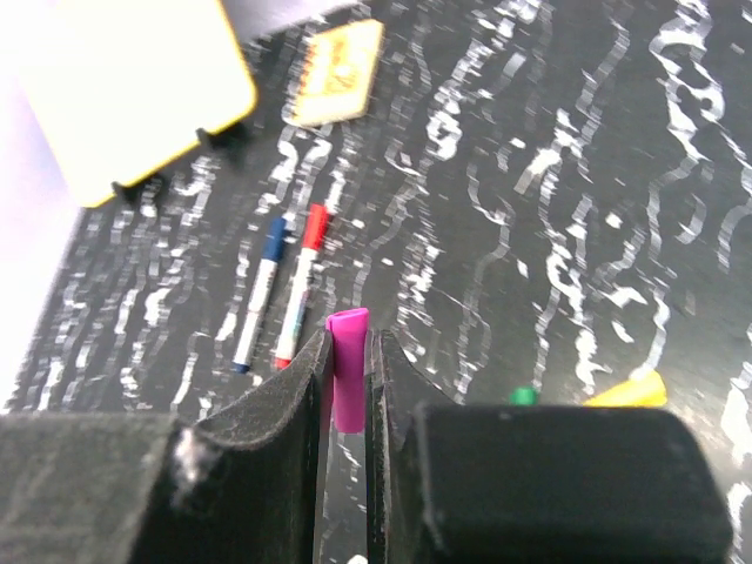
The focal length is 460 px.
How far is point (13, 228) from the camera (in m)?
0.618
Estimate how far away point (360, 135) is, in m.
0.411
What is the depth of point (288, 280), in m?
0.398
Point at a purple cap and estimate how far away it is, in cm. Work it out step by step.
Position in the image: (347, 364)
Opposite edges: (347, 310), (347, 432)
Size in pixels = 432 - 310 = 122 px
Physical size ≈ 4.1 cm
Distance from the camera = focal length · physical size / size in pixels = 460 · 4.1 / 122 = 15.5 cm
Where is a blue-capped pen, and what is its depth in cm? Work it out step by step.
Position in the image: (259, 294)
Opposite edges: (238, 371), (282, 216)
Size in pixels = √((282 - 238)² + (371 - 216)²) = 161 px
Physical size ≈ 14.0 cm
Distance from the camera = focal length · physical size / size in pixels = 460 · 14.0 / 161 = 40.0 cm
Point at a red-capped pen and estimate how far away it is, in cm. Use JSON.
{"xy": [300, 282], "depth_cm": 37.8}
